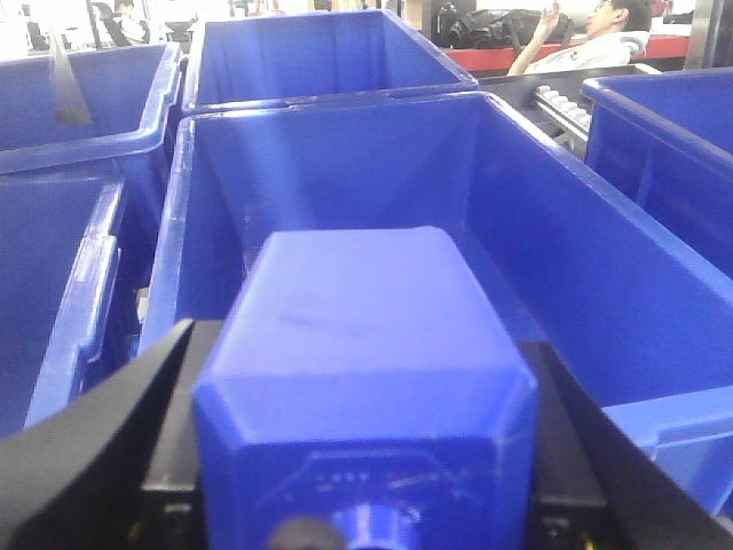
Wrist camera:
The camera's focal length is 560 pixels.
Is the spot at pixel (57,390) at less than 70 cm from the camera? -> yes
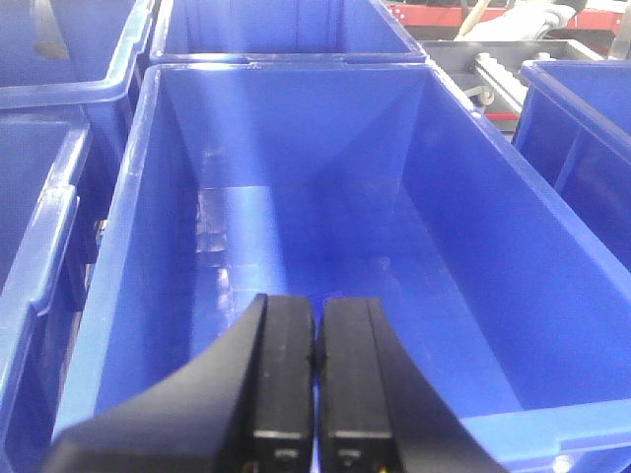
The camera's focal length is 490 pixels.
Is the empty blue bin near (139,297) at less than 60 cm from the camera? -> yes
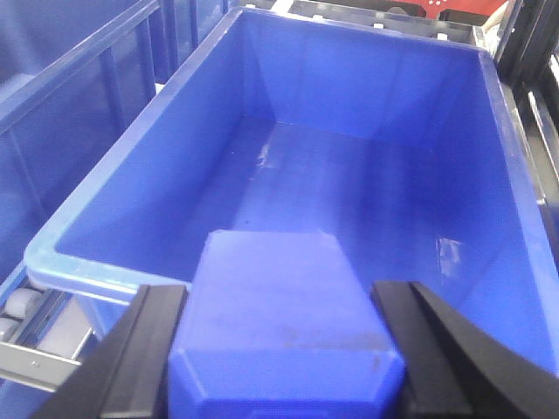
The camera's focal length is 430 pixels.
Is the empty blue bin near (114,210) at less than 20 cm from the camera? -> no
